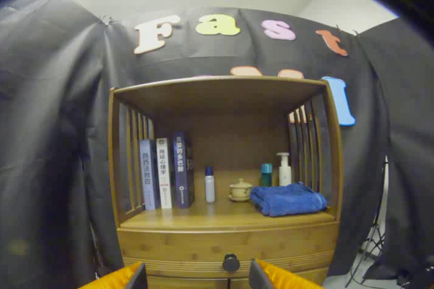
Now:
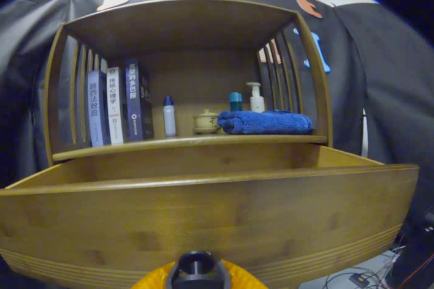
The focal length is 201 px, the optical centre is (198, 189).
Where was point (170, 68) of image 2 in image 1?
[210, 134]
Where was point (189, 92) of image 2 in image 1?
[226, 157]
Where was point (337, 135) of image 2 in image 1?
[355, 190]
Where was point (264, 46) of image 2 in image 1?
[294, 111]
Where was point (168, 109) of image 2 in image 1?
[209, 179]
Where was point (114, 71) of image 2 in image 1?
[163, 142]
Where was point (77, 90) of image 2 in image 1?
[132, 159]
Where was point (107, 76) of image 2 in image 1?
[157, 147]
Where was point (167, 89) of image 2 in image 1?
[207, 153]
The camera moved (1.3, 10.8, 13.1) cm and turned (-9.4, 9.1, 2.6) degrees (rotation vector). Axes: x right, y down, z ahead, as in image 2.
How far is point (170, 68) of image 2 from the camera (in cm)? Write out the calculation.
In image 1: (210, 134)
Lens distortion: too large to triangulate
Estimated depth ≈ 54.9 cm
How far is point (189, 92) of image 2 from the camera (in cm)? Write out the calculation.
In image 1: (226, 157)
Lens distortion: too large to triangulate
Estimated depth ≈ 58.3 cm
